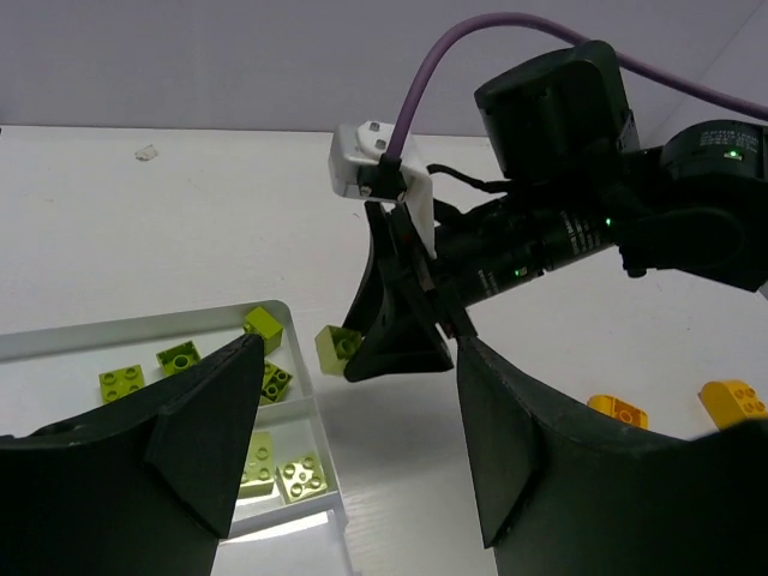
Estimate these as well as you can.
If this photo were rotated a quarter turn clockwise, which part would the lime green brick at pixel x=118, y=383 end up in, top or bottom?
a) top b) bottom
a
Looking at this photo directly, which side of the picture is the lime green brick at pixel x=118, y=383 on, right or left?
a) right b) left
b
